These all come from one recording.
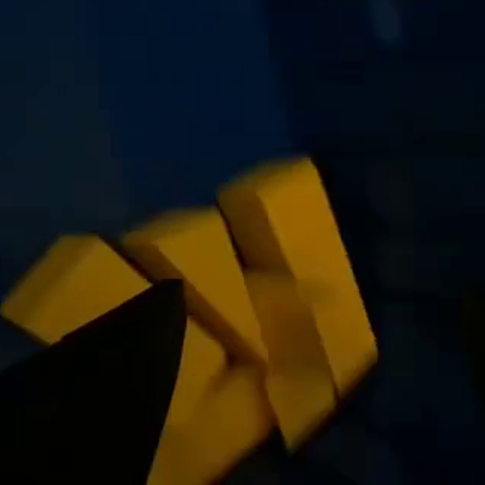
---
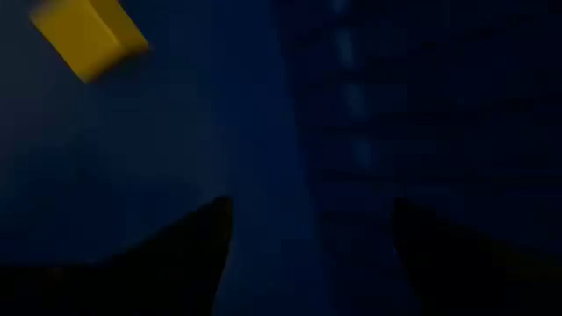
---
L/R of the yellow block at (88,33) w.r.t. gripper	left
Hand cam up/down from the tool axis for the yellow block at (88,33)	up
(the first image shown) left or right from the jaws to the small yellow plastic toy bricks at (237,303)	left
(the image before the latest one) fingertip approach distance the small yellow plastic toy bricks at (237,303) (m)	0.044
